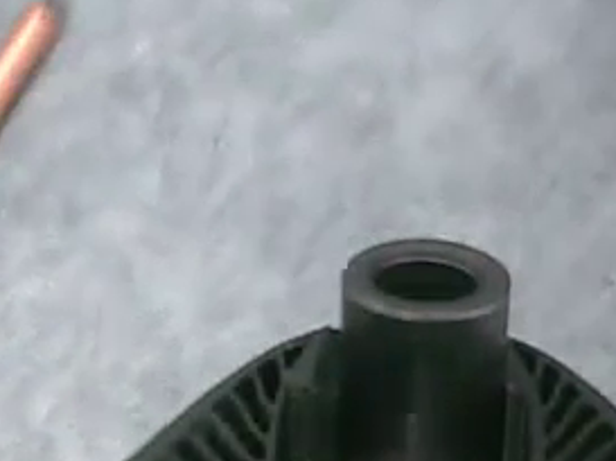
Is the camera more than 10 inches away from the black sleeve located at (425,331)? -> No.
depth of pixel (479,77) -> 9.4 inches from the camera.
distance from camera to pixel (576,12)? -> It's roughly 9.2 inches from the lens.
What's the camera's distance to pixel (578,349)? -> About 9.3 inches from the camera.
